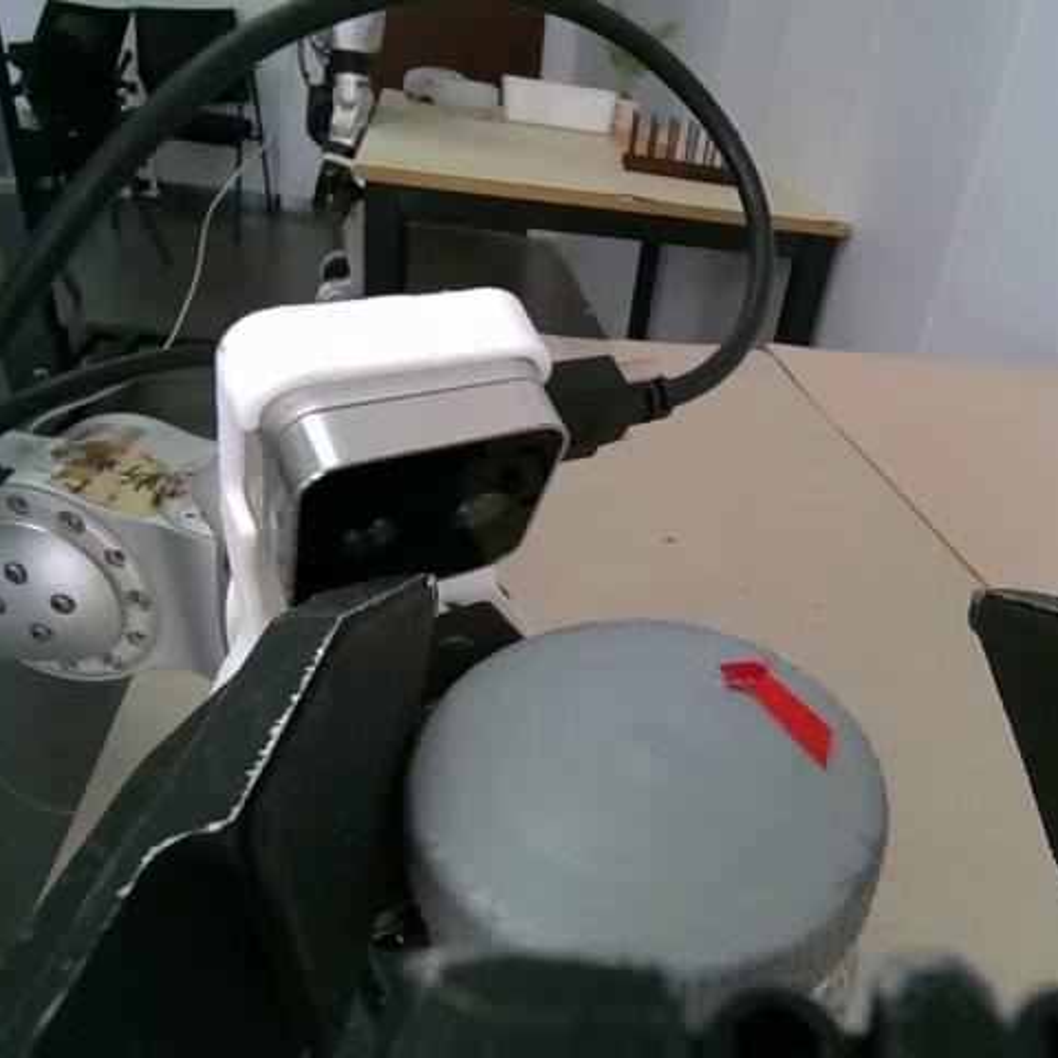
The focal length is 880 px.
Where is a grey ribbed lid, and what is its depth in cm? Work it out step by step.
Pixel: (651, 796)
Opposite edges: (417, 746), (880, 868)
Size in the image = sqrt((880 - 417)^2 + (868 - 746)^2) = 479 px
Real size: about 4.5 cm
Distance = focal length * real size / size in the image = 880 * 4.5 / 479 = 8.3 cm
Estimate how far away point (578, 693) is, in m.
0.089
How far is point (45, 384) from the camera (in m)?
0.164
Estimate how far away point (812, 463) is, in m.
0.571
